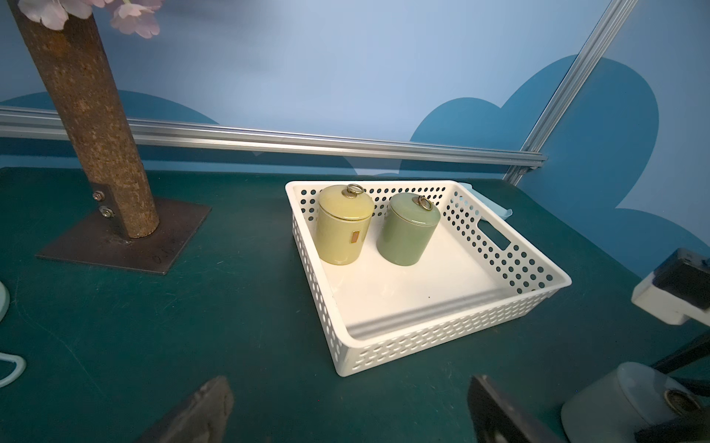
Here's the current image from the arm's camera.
to avoid bumping into the white basket seen at (390, 309), should the gripper go left or right?

left

Vertically in the frame, which direction is the tea canister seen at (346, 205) from the white basket seen at (390, 309): down or up?

up

